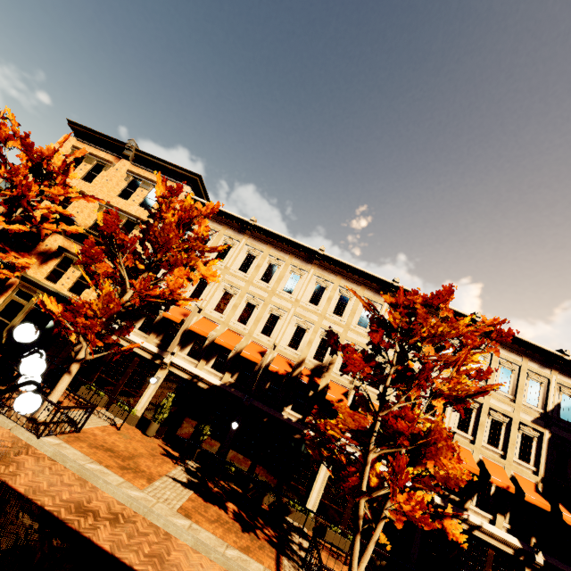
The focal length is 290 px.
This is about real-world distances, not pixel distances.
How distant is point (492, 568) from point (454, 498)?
2.97m

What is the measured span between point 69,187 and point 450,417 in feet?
78.2

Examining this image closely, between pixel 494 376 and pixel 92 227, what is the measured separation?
2649 cm

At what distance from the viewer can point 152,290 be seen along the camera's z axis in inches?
428

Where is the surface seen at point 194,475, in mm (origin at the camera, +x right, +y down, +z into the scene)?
(-3898, 8199, 12289)

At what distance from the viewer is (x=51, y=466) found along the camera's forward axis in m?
8.22

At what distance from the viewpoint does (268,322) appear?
56.5 ft

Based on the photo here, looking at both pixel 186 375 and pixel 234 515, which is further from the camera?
pixel 186 375

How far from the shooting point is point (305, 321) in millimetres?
17141

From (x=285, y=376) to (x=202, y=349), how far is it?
514cm

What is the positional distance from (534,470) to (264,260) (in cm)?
1836

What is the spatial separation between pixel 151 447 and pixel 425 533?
13.4 meters

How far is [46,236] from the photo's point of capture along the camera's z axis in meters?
18.5

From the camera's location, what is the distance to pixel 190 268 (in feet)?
41.6

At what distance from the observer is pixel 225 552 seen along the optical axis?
815 cm

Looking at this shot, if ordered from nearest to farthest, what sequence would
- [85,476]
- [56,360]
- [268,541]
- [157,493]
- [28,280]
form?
[85,476]
[157,493]
[268,541]
[56,360]
[28,280]

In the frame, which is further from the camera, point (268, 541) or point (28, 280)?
point (28, 280)

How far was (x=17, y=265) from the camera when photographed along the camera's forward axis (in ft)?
50.8

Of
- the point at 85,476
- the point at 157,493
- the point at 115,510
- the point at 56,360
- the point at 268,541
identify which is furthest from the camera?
the point at 56,360

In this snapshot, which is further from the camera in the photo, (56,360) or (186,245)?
(56,360)

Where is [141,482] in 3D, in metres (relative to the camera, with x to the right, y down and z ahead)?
(-4.85, 6.63, 9.62)

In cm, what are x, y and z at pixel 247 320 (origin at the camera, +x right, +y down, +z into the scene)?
(-229, 213, 1725)

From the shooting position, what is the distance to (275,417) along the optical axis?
14.9 m
